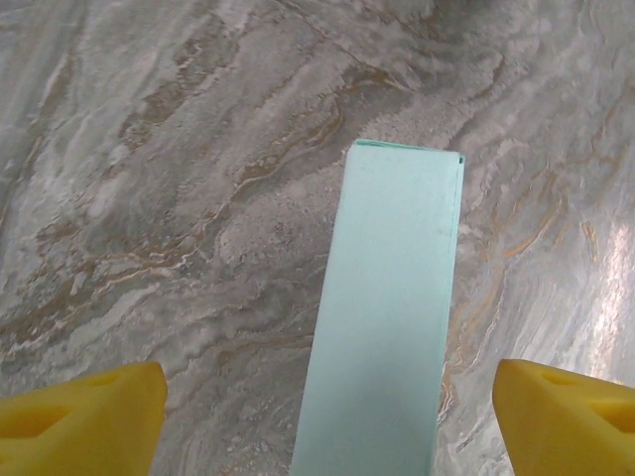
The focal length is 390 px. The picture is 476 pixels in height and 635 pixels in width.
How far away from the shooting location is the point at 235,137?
26.9cm

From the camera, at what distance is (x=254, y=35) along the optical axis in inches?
11.33

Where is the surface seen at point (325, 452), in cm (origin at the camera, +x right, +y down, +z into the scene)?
(0.1, 6.6, 11.8)

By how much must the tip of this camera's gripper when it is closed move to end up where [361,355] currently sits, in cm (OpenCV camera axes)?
(1.1, 0.2, 3.2)

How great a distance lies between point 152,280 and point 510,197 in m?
0.231

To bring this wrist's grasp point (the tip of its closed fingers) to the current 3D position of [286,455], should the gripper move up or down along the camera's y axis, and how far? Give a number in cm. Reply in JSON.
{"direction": "down", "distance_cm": 8.7}

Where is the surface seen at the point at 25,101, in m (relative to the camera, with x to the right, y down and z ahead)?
(-0.232, -0.107, 0.301)

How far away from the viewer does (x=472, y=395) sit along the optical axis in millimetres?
212

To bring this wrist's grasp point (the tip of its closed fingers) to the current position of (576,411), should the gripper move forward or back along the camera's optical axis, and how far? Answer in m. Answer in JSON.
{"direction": "back", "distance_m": 0.028}

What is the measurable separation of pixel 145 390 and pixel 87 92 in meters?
0.292

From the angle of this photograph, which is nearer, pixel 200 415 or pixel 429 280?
pixel 429 280

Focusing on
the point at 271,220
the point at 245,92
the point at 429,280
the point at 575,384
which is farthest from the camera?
the point at 245,92

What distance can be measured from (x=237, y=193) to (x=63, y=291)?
5.30 inches

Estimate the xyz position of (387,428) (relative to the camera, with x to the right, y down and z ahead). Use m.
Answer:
(0.020, 0.058, 0.118)

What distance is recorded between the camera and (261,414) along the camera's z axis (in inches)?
8.83

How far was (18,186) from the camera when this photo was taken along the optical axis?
283 mm

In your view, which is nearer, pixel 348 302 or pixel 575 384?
pixel 575 384

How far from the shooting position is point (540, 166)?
237 mm

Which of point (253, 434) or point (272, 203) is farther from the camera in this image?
point (272, 203)

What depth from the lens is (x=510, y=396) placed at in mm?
85

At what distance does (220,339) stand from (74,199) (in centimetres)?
14.9

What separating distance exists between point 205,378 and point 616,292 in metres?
0.241

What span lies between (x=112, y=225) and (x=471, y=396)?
25.1 cm

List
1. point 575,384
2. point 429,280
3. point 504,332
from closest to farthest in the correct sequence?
point 575,384 < point 429,280 < point 504,332

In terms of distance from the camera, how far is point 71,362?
0.808ft

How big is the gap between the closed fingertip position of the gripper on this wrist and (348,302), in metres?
0.040

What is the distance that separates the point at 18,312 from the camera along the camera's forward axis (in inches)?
10.21
